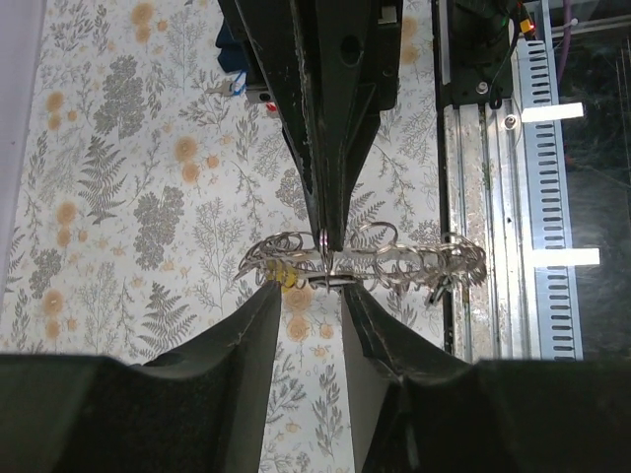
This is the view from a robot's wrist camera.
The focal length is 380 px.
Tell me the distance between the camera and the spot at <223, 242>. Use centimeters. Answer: 53.7 cm
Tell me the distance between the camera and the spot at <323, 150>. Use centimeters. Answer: 15.3 cm
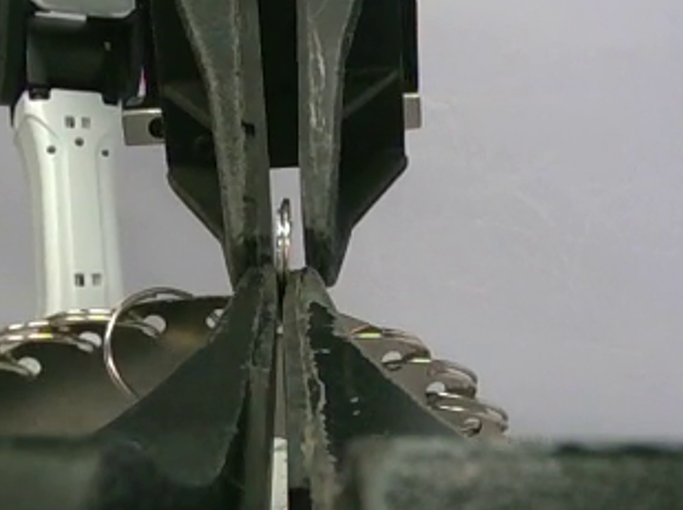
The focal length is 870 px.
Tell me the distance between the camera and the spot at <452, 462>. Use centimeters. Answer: 3.5 cm
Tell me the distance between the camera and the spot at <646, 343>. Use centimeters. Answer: 84.1 cm
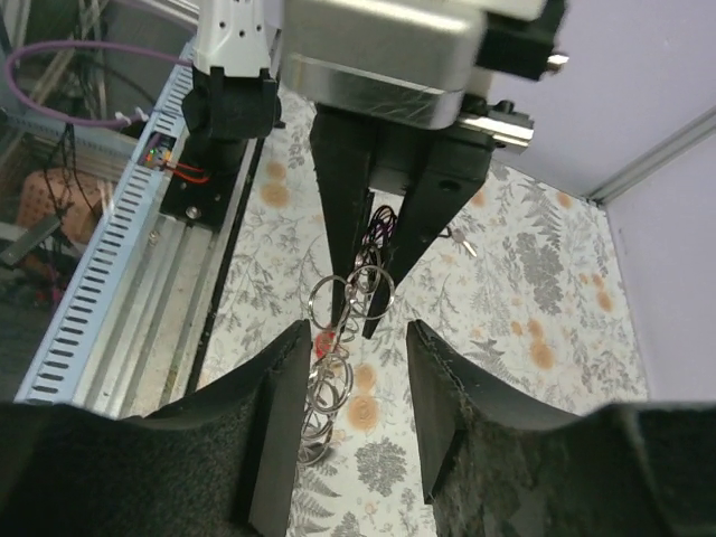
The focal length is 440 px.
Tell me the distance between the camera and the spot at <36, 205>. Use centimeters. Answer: 43.3 cm
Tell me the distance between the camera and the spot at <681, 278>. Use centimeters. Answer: 75.1 cm
